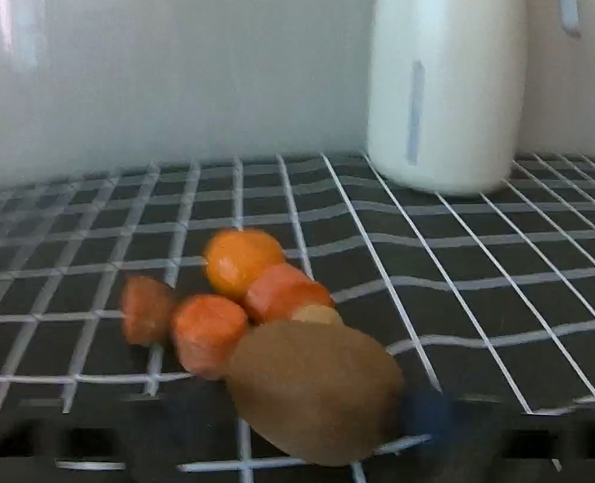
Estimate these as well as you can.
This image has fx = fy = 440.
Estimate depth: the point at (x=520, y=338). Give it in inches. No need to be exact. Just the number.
7
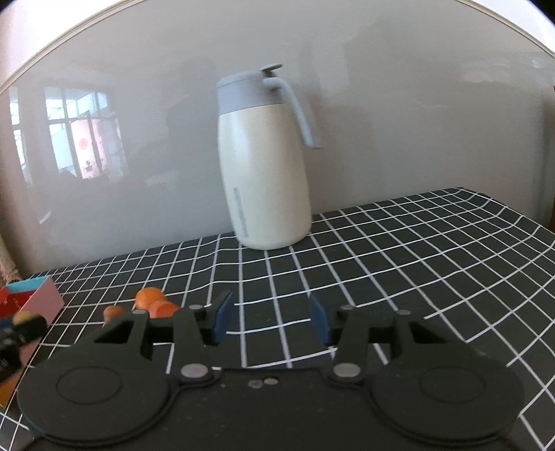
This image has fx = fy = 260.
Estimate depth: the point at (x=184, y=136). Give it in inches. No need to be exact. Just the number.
17
